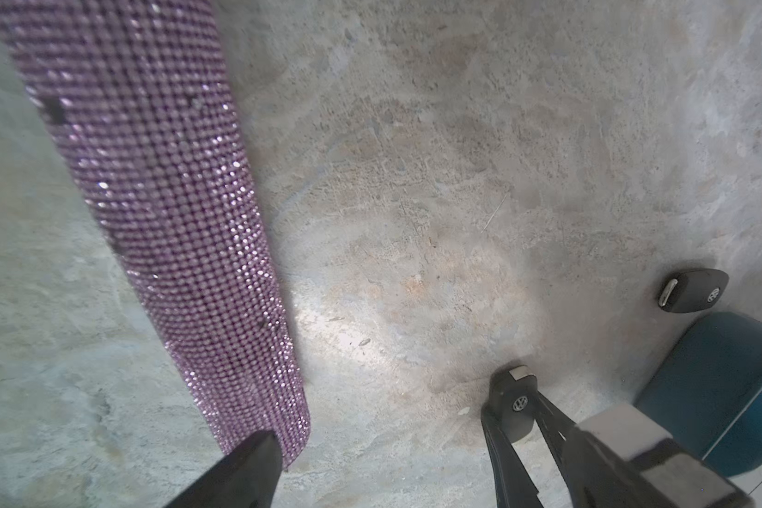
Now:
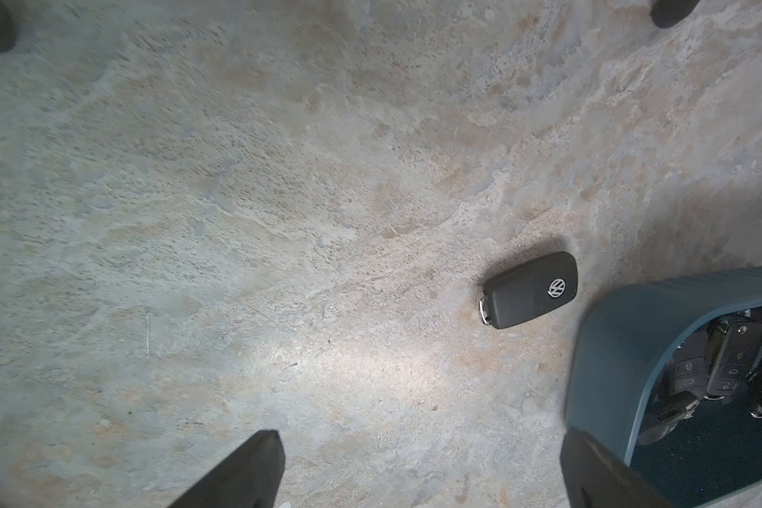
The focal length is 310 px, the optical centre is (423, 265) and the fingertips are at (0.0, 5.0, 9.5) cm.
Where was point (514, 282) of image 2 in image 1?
[699, 280]
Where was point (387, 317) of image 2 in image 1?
[615, 273]
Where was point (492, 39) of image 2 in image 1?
out of view
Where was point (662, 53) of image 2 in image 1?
out of view
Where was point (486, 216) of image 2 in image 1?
[699, 223]
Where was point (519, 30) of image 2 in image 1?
out of view
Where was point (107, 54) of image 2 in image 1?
out of view
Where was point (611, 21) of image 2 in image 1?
out of view
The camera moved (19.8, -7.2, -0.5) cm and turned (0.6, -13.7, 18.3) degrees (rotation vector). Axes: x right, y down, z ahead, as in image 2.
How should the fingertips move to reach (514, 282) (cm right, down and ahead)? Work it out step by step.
In image 1: (699, 280)
Lens distortion: small
Without the rotation = (699, 280) rotated by (-0.6, 13.7, -18.3) degrees = (857, 160)
Parallax in x = 857 - 514 = 343 px
Pixels from centre = 857 - 423 = 434 px
Depth = (focal length * move right - pixels from centre * move ahead) / parallax = (310 * 19.8 - 434 * (-0.5)) / 343 = (6138 - (-217)) / 343 = 6355 / 343 = 18.5 cm
Right of the camera = (x - centre x) * depth / focal length = (514 - 423) * 18.5 / 310 = 5.4 cm
Down from the camera = (y - centre y) * depth / focal length = (282 - 265) * 18.5 / 310 = 1.0 cm
From the fingertips = (right, down, depth) - fingertips = (5.4, 1.0, 18.5) - (0.0, 5.0, 9.5) = (5.4, -4.0, 9.0) cm
Between the fingers? no
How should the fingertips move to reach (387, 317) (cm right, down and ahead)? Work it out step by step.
In image 1: (615, 273)
Lens distortion: small
Without the rotation = (615, 273) rotated by (-0.6, 13.7, -18.3) degrees = (728, 191)
Parallax in x = 728 - 387 = 341 px
Pixels from centre = 728 - 423 = 305 px
Depth = (focal length * move right - pixels from centre * move ahead) / parallax = (310 * 19.8 - 305 * (-0.5)) / 341 = (6138 - (-152.5)) / 341 = 6290.5 / 341 = 18.4 cm
Right of the camera: about -2.1 cm
Down from the camera: about 2.9 cm
From the fingertips = (right, down, depth) - fingertips = (-2.1, 2.9, 18.4) - (0.0, 5.0, 9.5) = (-2.1, -2.1, 8.9) cm
Between the fingers? no
